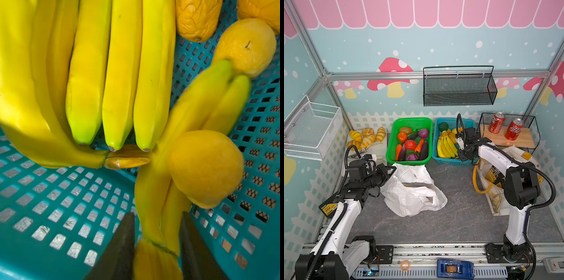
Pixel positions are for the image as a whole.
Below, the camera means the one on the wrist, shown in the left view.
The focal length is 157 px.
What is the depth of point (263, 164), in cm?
12.7
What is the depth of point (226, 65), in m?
0.151
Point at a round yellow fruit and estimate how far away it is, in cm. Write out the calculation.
Pixel: (206, 167)
Edge pixels: (181, 191), (229, 139)
Span in pixels = sqrt((229 - 181)**2 + (191 - 139)**2) = 71 px
Physical span ~ 5.1 cm
Distance = focal length * physical span / span in pixels = 157 * 5.1 / 71 = 11.3 cm
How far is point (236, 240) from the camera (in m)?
0.113
